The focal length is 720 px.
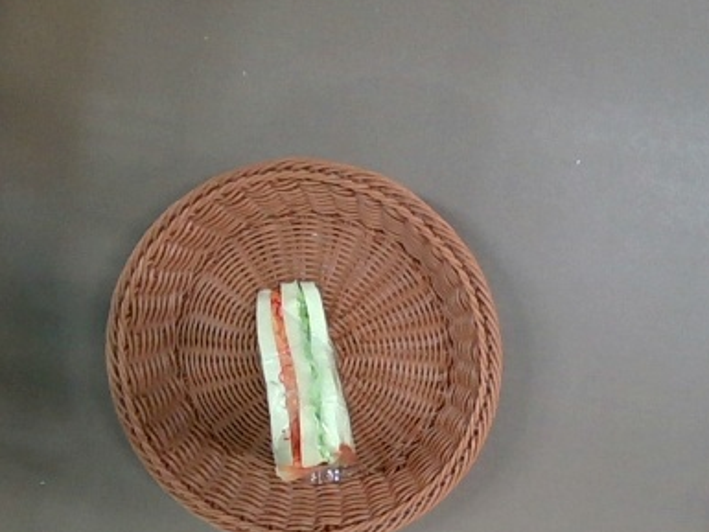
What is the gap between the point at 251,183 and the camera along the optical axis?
53.9cm

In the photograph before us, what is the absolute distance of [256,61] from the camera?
22.82 inches

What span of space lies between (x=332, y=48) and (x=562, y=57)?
6.95 inches

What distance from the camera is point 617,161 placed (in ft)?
1.786

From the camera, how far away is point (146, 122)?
59.4 centimetres

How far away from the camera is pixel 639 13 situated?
539mm

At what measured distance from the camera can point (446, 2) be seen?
1.832 feet

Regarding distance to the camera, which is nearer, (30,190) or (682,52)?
(682,52)

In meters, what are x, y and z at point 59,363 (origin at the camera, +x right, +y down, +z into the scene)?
(-0.239, 0.082, 0.613)

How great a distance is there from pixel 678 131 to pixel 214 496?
461 millimetres

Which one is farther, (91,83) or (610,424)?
(91,83)

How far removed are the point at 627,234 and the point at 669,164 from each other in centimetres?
6.3

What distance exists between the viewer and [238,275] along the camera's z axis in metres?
0.583

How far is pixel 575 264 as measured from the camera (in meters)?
0.552

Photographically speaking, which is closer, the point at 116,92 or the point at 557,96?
the point at 557,96

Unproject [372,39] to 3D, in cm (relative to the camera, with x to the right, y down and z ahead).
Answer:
(1.6, -17.2, 56.7)

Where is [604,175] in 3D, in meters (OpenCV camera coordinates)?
(0.195, -0.071, 0.546)

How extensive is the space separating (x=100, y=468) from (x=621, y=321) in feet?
1.468

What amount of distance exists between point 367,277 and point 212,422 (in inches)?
6.92

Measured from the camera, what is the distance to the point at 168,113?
0.591 metres

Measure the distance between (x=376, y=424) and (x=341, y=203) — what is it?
178 mm
